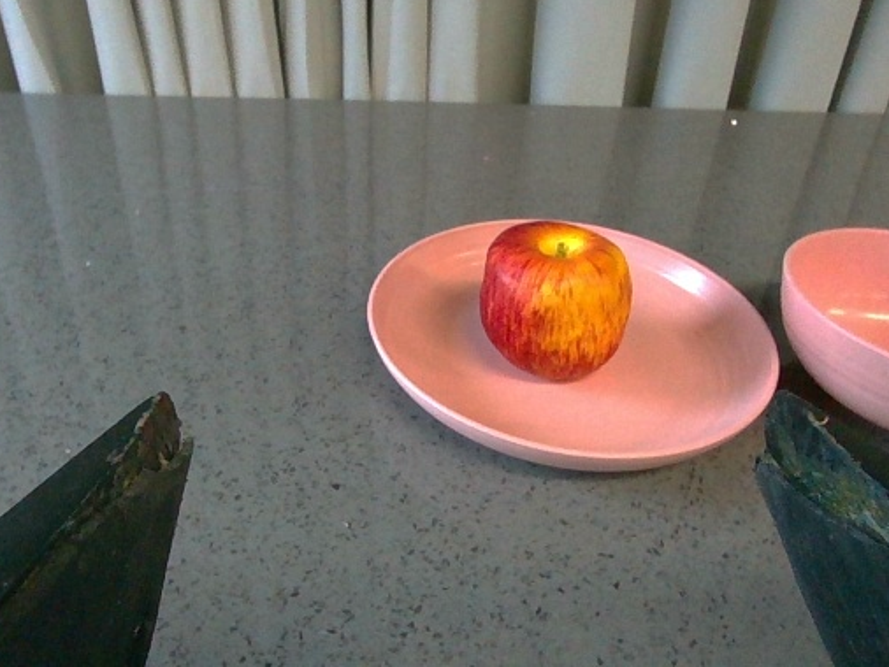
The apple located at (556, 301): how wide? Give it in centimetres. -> 7 cm.
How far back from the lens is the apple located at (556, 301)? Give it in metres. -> 0.30 m.
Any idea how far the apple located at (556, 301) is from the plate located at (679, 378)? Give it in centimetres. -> 9 cm.
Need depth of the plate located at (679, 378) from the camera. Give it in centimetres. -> 33 cm.
